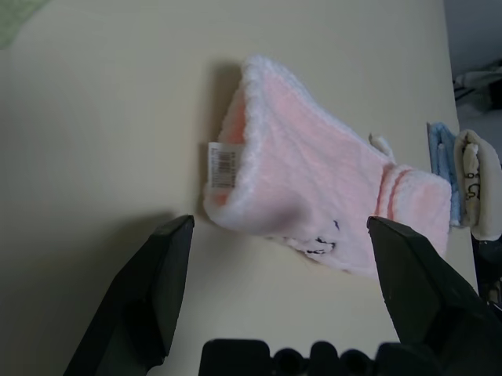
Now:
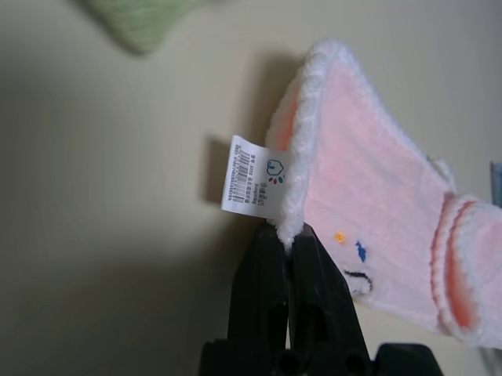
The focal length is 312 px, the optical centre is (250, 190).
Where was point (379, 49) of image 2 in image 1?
[307, 34]
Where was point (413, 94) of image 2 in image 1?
[348, 75]
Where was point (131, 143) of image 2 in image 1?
[27, 156]
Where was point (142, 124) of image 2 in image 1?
[39, 135]
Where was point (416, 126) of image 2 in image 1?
[353, 106]
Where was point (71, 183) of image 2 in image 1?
out of view
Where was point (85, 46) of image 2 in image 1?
out of view
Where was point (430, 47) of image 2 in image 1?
[364, 27]
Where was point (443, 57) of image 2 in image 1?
[379, 35]
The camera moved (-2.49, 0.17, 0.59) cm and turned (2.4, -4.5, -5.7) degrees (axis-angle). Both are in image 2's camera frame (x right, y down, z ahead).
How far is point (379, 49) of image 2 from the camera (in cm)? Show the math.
In image 1: (307, 34)
Lens distortion: small
Corrected for the turn = (307, 34) rotated by (-2.4, 4.5, 5.7) degrees = (346, 55)
Parallax in x = 346 - 379 = -33 px
Pixels from centre = 346 - 250 = 96 px
Depth = (focal length × move right - pixels from centre × move ahead) / parallax = (312 × (-2.49) - 96 × 0.59) / (-33) = (-776.88 - 56.64) / (-33) = -833.52 / (-33) = 25.3 cm
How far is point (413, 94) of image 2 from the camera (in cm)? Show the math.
In image 1: (348, 75)
Lens distortion: small
Corrected for the turn = (348, 75) rotated by (-2.4, 4.5, 5.7) degrees = (385, 98)
Parallax in x = 385 - 413 = -28 px
Pixels from centre = 385 - 250 = 135 px
Depth = (focal length × move right - pixels from centre × move ahead) / parallax = (312 × (-2.49) - 135 × 0.59) / (-28) = (-776.88 - 79.65) / (-28) = -856.53 / (-28) = 30.6 cm
